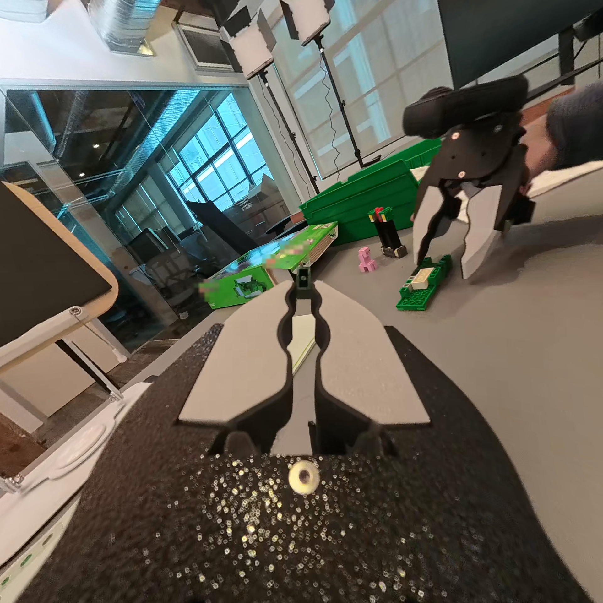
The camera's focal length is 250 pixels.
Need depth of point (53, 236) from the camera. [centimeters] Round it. 37
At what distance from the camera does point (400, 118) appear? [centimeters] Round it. 345
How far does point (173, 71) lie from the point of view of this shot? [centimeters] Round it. 285
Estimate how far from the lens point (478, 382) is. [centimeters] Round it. 18
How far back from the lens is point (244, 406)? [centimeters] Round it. 7
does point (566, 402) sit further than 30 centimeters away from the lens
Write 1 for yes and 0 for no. 0
